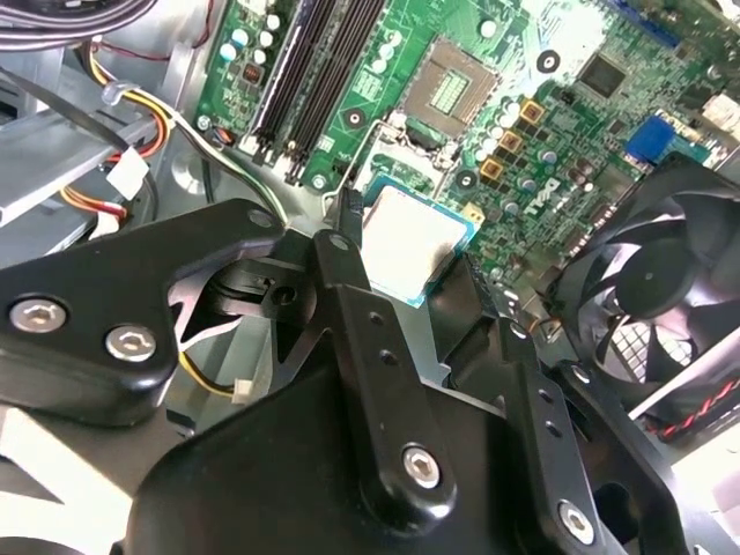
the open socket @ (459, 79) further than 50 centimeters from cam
no
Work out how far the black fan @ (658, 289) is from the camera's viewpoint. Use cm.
The camera is 18.6 centimeters from the black fan @ (658, 289).
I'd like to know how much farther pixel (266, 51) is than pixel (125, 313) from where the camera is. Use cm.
That's about 16.3 centimeters.
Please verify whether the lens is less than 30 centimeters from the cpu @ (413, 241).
yes
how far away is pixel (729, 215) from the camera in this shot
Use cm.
Close to 18.6 centimeters.
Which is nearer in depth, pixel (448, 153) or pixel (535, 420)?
Pixel (535, 420) is in front.
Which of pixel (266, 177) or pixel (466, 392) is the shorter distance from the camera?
Pixel (466, 392).
